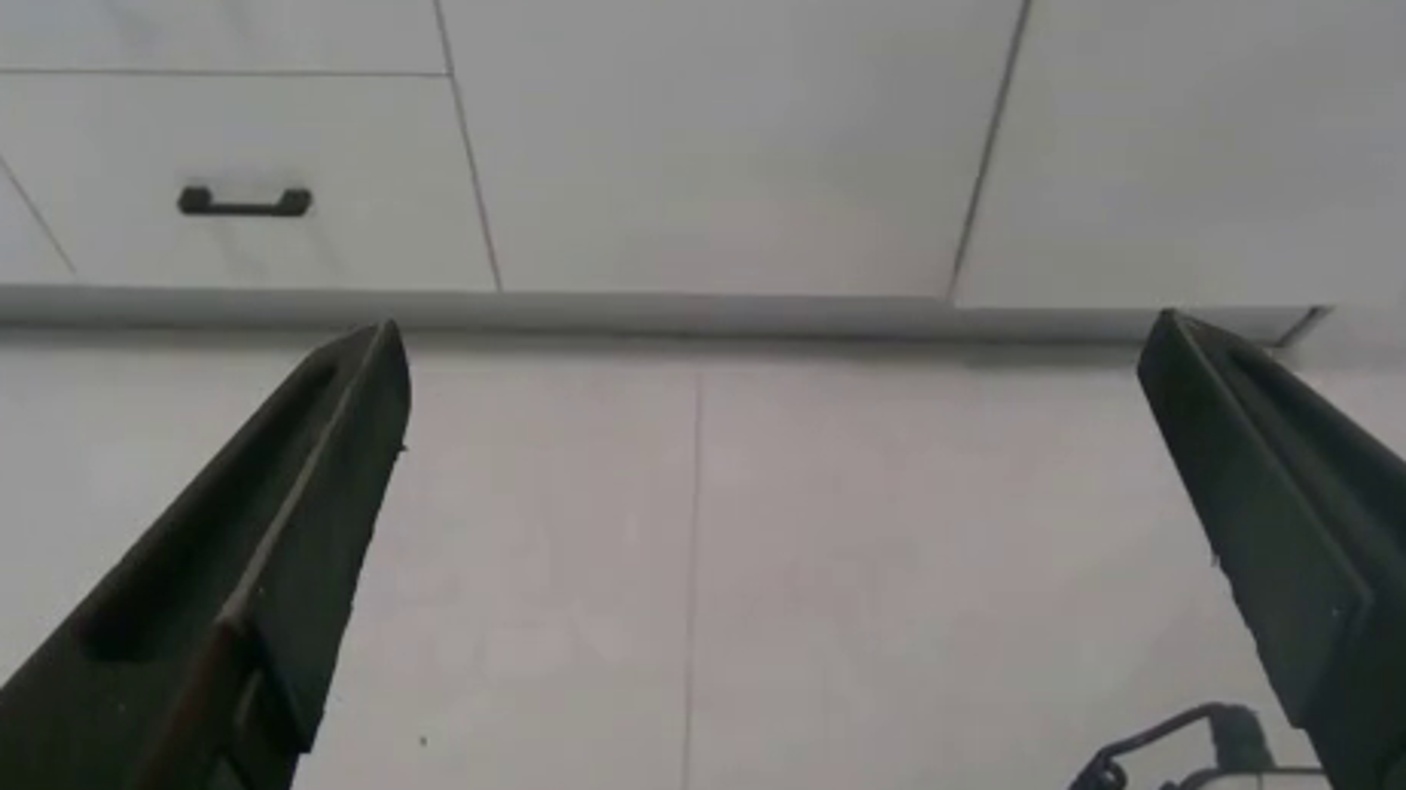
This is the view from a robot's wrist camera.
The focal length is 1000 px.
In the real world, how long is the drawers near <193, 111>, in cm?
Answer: 35.0cm
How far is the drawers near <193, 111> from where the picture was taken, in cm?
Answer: 72.2cm
